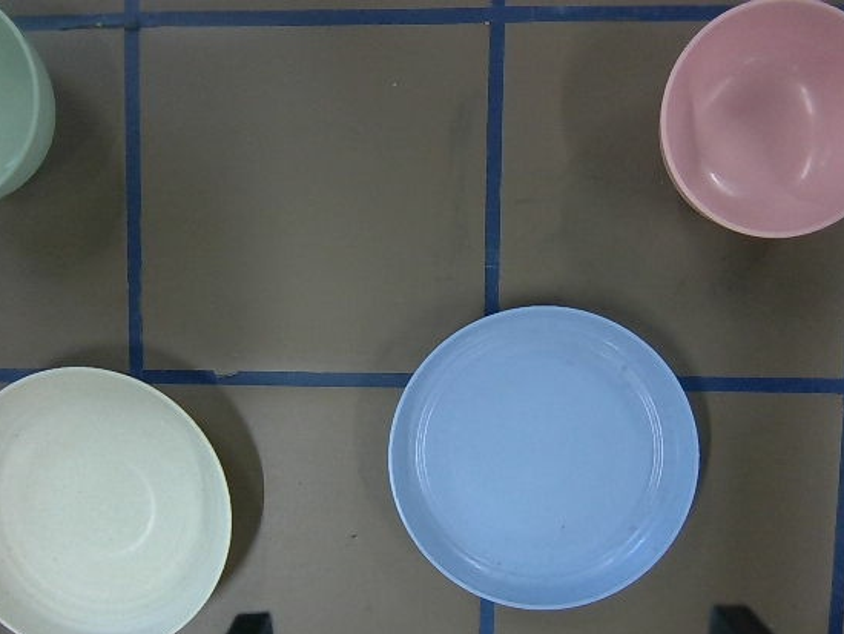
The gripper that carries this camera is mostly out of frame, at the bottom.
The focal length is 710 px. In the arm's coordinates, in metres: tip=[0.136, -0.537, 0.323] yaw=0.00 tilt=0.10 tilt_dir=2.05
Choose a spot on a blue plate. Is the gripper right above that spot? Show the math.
Blue plate: pixel (545, 453)
Where the gripper would land: (477, 444)
Gap right in the image ≈ 0.046 m
Gap up in the image ≈ -0.007 m
Image right, in the arm's axes = (cos(yaw), sin(yaw)) = (cos(0.00), sin(0.00)) = (1.000, 0.000)
Image up, in the arm's axes = (-sin(yaw), cos(yaw)) = (0.000, 1.000)
Move = gap right * image right + gap up * image up = 0.046 * (1.000, 0.000) + (-0.007) * (0.000, 1.000) = (0.046, -0.007) m
New position = tip + move = (0.136, -0.537) + (0.046, -0.007) = (0.182, -0.544) m
Length of the move = sqrt(0.046^2 + (-0.007)^2) = 0.047 m
Lined up (within 0.02 m)? 0.047 >= 0.02, so no
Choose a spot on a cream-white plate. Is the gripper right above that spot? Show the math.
Cream-white plate: pixel (88, 499)
Where the gripper would land: (477, 444)
Gap right in the image ≈ -0.274 m
Gap up in the image ≈ -0.035 m
Image right, in the arm's axes = (cos(yaw), sin(yaw)) = (cos(0.00), sin(0.00)) = (1.000, 0.000)
Image up, in the arm's axes = (-sin(yaw), cos(yaw)) = (0.000, 1.000)
Move = gap right * image right + gap up * image up = -0.274 * (1.000, 0.000) + (-0.035) * (0.000, 1.000) = (-0.274, -0.035) m
New position = tip + move = (0.136, -0.537) + (-0.274, -0.035) = (-0.138, -0.572) m
Length of the move = sqrt((-0.274)^2 + (-0.035)^2) = 0.276 m
Lined up (within 0.02 m)? 0.276 >= 0.02, so no
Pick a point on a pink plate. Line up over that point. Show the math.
Pink plate: pixel (780, 114)
Where the gripper would land: (477, 444)
Gap right in the image ≈ 0.196 m
Gap up in the image ≈ 0.211 m
Image right, in the arm's axes = (cos(yaw), sin(yaw)) = (cos(0.00), sin(0.00)) = (1.000, 0.000)
Image up, in the arm's axes = (-sin(yaw), cos(yaw)) = (0.000, 1.000)
Move = gap right * image right + gap up * image up = 0.196 * (1.000, 0.000) + 0.211 * (0.000, 1.000) = (0.196, 0.211) m
New position = tip + move = (0.136, -0.537) + (0.196, 0.211) = (0.332, -0.326) m
Length of the move = sqrt(0.196^2 + 0.211^2) = 0.288 m
Lined up to begin with (within 0.02 m)? 0.288 >= 0.02, so no
